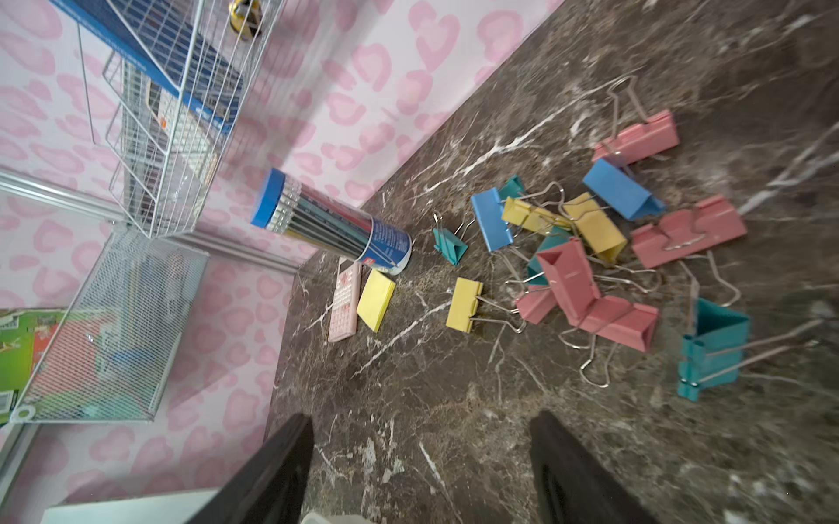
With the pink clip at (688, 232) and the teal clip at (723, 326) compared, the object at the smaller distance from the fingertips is the teal clip.
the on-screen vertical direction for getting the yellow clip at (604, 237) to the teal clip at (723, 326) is down
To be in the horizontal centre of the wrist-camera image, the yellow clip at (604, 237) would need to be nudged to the left.
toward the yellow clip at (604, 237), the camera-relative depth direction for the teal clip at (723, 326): farther
